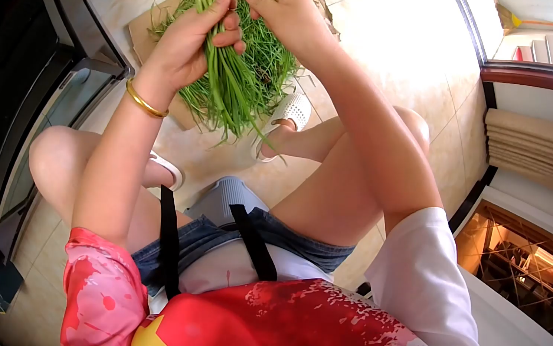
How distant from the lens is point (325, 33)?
0.191m

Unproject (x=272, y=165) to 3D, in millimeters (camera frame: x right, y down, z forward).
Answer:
(-13, -23, 746)

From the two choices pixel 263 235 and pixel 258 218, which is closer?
pixel 263 235

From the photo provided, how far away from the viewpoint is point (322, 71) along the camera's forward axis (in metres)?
0.208

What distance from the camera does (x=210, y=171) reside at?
70.4 centimetres

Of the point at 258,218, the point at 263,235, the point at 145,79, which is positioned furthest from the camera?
the point at 258,218

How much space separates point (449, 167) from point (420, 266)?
47.03 inches

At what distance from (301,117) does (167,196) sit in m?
0.447

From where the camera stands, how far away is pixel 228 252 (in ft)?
1.160

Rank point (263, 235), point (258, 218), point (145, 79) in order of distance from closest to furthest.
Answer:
point (145, 79) < point (263, 235) < point (258, 218)

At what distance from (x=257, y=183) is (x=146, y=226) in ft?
1.487

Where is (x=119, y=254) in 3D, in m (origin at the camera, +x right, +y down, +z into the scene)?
(-0.176, 0.096, 0.201)

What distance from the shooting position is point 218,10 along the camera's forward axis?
0.184 meters

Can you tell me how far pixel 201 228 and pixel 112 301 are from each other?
0.856 ft

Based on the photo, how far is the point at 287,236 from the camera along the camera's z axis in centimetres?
40.0

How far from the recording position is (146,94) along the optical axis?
7.97 inches

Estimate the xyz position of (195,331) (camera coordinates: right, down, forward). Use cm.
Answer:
(-8.6, 17.3, 19.1)

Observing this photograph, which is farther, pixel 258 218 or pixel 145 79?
pixel 258 218

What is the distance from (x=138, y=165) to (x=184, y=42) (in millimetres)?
144

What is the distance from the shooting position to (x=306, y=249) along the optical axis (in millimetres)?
390

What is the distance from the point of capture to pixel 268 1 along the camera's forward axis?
18.0cm

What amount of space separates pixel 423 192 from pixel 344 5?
772mm

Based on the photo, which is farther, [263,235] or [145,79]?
[263,235]
